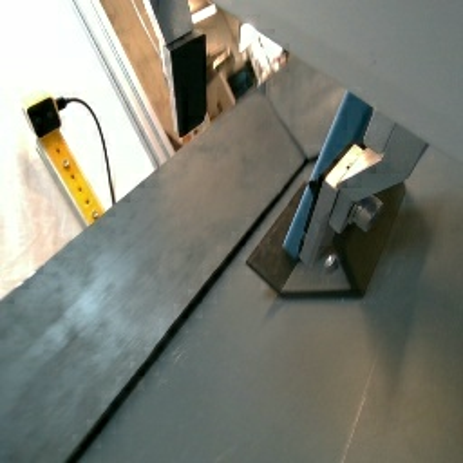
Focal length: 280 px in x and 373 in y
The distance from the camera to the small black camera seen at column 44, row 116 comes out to 45.2 centimetres.
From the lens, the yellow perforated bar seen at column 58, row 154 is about 48.3 centimetres away.
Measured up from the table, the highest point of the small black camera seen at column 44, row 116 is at 30.4 centimetres.
